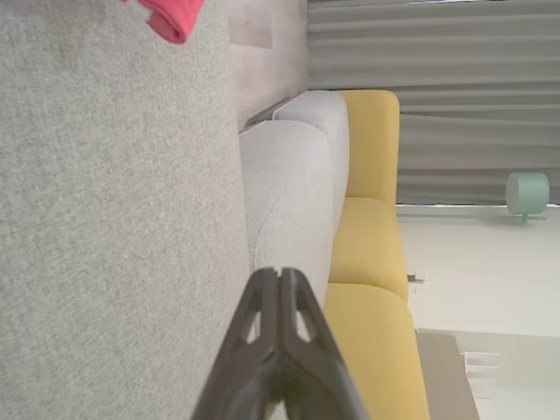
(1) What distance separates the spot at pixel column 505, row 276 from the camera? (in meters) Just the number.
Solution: 2.49
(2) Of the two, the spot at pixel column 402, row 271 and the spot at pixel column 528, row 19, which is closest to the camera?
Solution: spot at pixel column 402, row 271
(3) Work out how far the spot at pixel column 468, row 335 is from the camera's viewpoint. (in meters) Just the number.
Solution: 1.98
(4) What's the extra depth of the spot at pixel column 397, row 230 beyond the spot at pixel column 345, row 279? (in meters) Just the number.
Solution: 0.56
